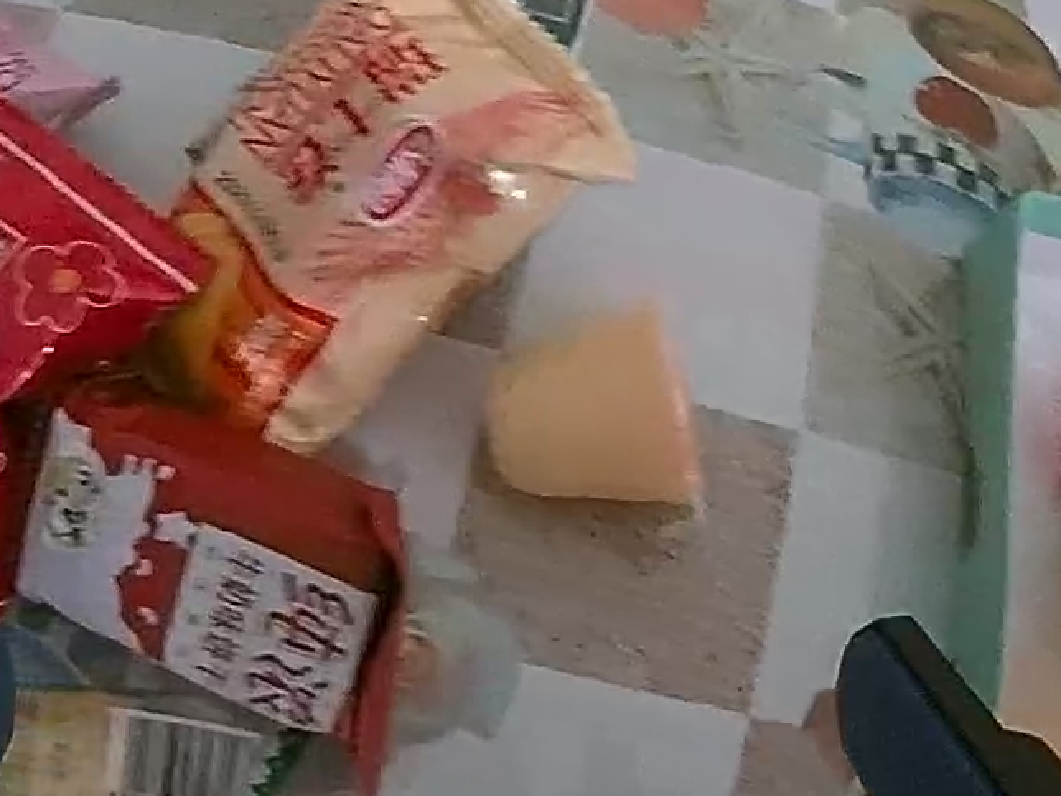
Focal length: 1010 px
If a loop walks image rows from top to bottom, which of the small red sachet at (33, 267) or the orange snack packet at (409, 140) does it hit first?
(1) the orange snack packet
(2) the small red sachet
(1) the orange snack packet

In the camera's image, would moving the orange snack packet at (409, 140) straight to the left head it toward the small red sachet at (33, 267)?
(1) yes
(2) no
(1) yes

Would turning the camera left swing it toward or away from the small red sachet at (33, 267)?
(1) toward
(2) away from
(1) toward

